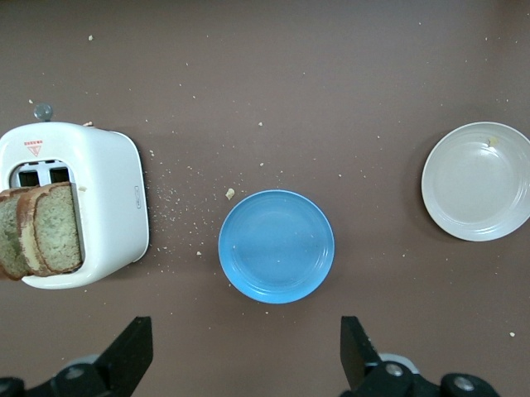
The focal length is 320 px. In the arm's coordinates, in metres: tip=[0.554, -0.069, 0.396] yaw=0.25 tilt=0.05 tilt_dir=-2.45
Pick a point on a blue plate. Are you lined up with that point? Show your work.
Blue plate: at (277, 243)
Where the gripper would land: (273, 212)
Offset right in the image ≈ 0.006 m
Offset up in the image ≈ -0.055 m
Image right, in the arm's axes = (cos(yaw), sin(yaw)) = (cos(0.25), sin(0.25)) = (0.969, 0.247)
Image up, in the arm's axes = (-sin(yaw), cos(yaw)) = (-0.247, 0.969)
Move = offset right * image right + offset up * image up = 0.006 * (0.969, 0.247) + (-0.055) * (-0.247, 0.969) = (0.019, -0.052) m
Goal = tip + move = (0.554, -0.069) + (0.019, -0.052) = (0.573, -0.121) m
Length of the move = sqrt(0.019^2 + (-0.052)^2) = 0.055 m
Lined up (within 0.02 m)? 0.055 >= 0.02, so no
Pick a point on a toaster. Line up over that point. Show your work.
Toaster: at (41, 153)
Where the gripper would land: (273, 212)
Offset right in the image ≈ -0.290 m
Offset up in the image ≈ 0.102 m
Image right, in the arm's axes = (cos(yaw), sin(yaw)) = (cos(0.25), sin(0.25)) = (0.969, 0.247)
Image up, in the arm's axes = (-sin(yaw), cos(yaw)) = (-0.247, 0.969)
Move = offset right * image right + offset up * image up = -0.290 * (0.969, 0.247) + 0.102 * (-0.247, 0.969) = (-0.306, 0.027) m
Goal = tip + move = (0.554, -0.069) + (-0.306, 0.027) = (0.248, -0.042) m
Length of the move = sqrt((-0.306)^2 + 0.027^2) = 0.307 m
Lined up before moving (within 0.02 m)? 0.307 >= 0.02, so no
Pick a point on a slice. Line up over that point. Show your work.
Slice: at (48, 237)
Where the gripper would land: (273, 212)
Offset right in the image ≈ -0.253 m
Offset up in the image ≈ 0.002 m
Image right, in the arm's axes = (cos(yaw), sin(yaw)) = (cos(0.25), sin(0.25)) = (0.969, 0.247)
Image up, in the arm's axes = (-sin(yaw), cos(yaw)) = (-0.247, 0.969)
Move = offset right * image right + offset up * image up = -0.253 * (0.969, 0.247) + 0.002 * (-0.247, 0.969) = (-0.246, -0.061) m
Goal = tip + move = (0.554, -0.069) + (-0.246, -0.061) = (0.308, -0.130) m
Length of the move = sqrt((-0.246)^2 + (-0.061)^2) = 0.253 m
Lined up before moving (within 0.02 m)? 0.253 >= 0.02, so no
